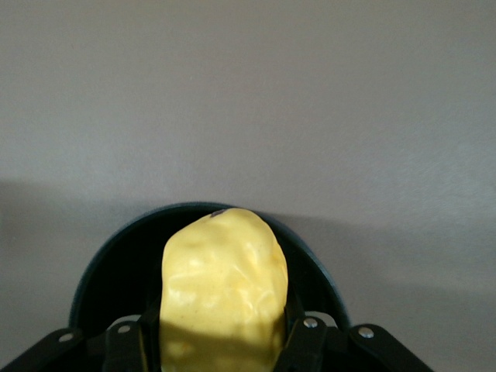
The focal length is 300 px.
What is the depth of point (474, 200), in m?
0.225
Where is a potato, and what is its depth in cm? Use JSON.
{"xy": [224, 294], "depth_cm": 12.2}
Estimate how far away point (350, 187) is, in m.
0.242
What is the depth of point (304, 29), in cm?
25.6
